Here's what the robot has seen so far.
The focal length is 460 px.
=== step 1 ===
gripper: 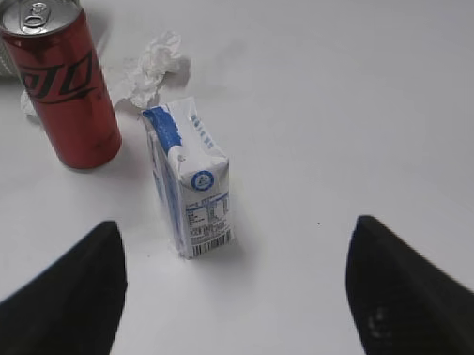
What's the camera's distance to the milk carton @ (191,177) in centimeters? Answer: 27.3
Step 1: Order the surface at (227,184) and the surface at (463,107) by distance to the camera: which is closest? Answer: surface at (227,184)
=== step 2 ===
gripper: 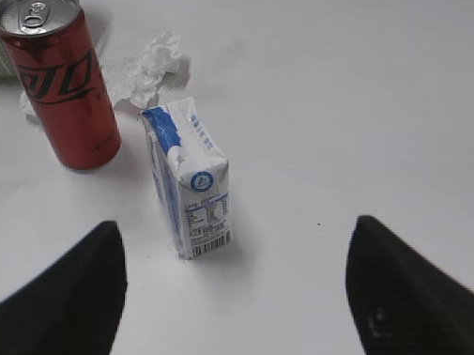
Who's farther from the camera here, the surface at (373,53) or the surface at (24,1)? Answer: surface at (373,53)
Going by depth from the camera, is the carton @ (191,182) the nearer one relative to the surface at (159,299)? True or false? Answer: True
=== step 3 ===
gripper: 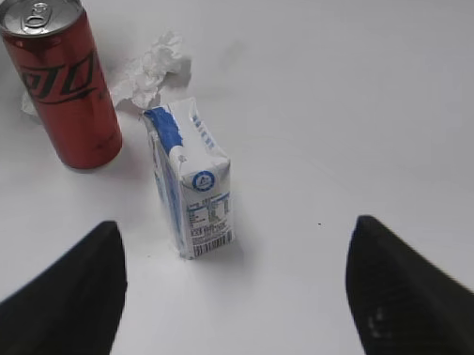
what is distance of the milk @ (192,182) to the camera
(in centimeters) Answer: 27.6
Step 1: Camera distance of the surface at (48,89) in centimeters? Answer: 32.0
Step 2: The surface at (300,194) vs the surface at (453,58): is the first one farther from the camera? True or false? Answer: False
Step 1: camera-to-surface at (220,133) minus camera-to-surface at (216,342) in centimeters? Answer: 11.3
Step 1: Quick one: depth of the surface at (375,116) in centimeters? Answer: 44.1
